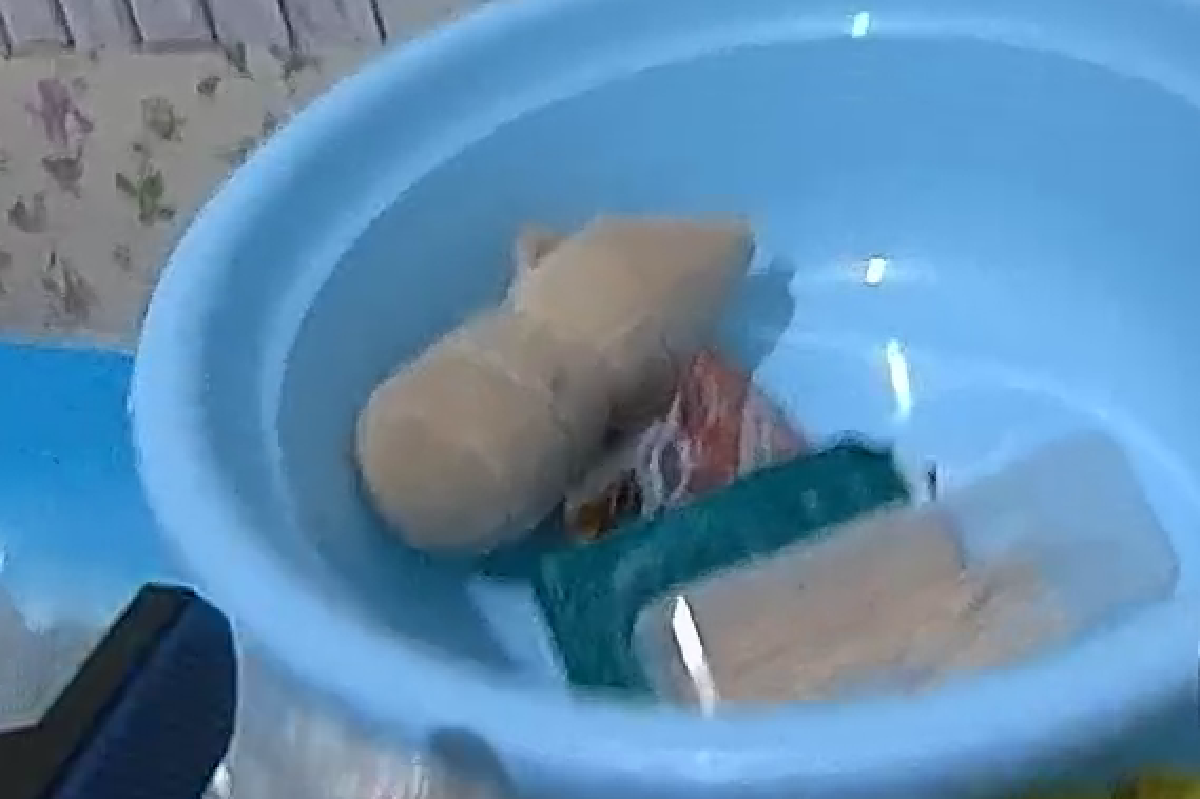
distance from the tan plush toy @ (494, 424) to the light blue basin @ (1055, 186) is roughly 152 mm
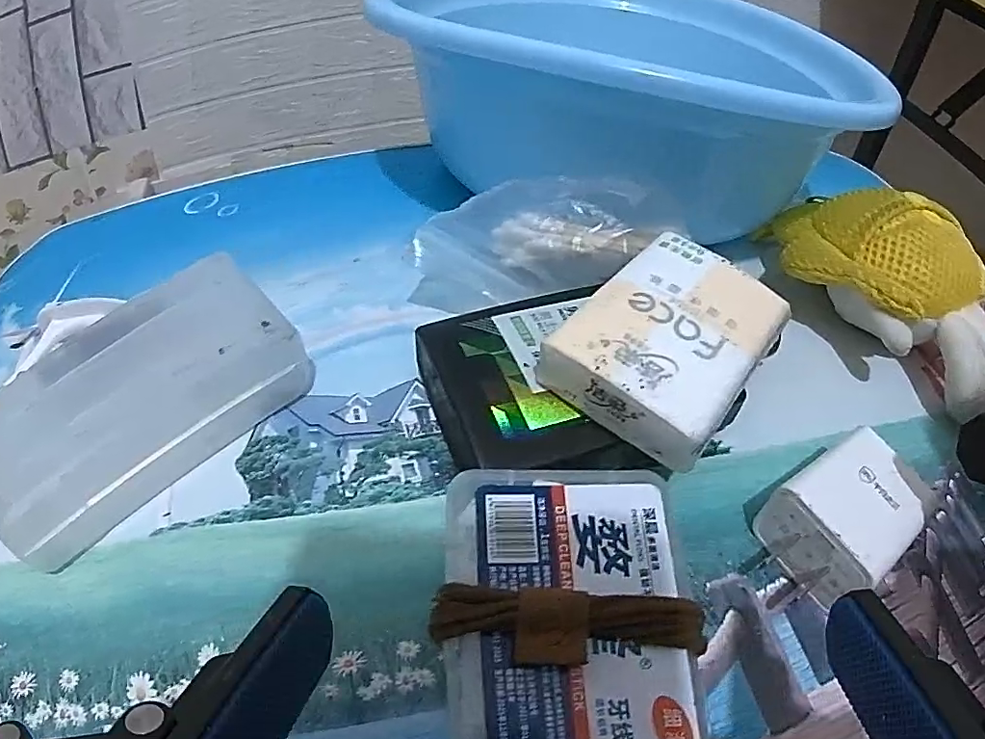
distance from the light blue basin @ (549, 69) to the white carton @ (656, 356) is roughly 93 mm
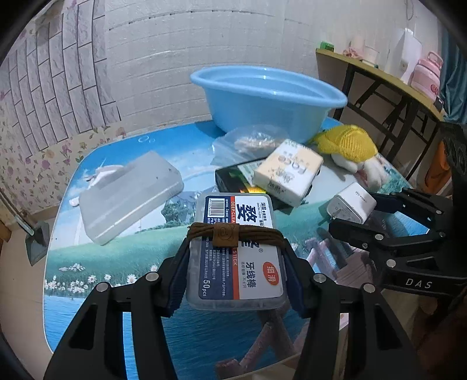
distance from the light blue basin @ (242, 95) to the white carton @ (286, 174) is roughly 105 mm
